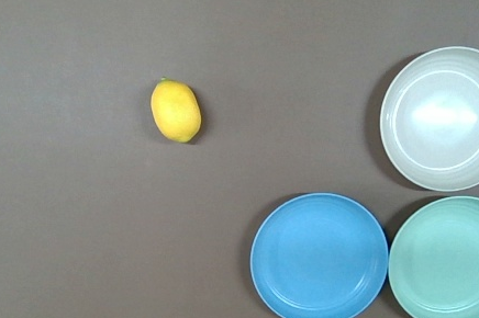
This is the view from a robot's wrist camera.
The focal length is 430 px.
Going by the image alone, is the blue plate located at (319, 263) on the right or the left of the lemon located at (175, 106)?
right
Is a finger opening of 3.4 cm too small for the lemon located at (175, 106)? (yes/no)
yes
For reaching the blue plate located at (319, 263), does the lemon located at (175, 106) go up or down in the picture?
down
